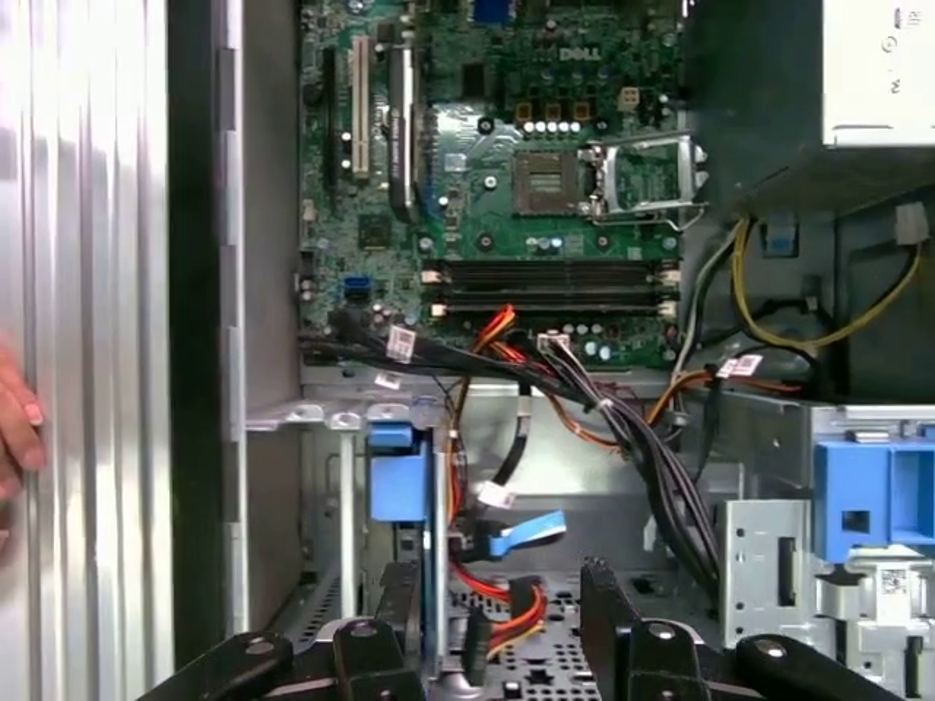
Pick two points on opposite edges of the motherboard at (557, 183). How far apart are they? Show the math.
Physical size ≈ 24.5 cm
Edge pixels: (302, 182), (698, 185)
Size in the image = √((698 - 302)² + (185 - 182)²) = 396 px
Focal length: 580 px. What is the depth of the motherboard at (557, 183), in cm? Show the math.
Distance from the camera = focal length · physical size / size in the image = 580 · 24.5 / 396 = 35.9 cm
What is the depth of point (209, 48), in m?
0.215
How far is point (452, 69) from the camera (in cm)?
36.9
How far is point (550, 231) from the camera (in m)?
0.371
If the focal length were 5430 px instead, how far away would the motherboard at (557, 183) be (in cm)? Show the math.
Distance from the camera = focal length · physical size / size in the image = 5430 · 24.5 / 396 = 335.9 cm
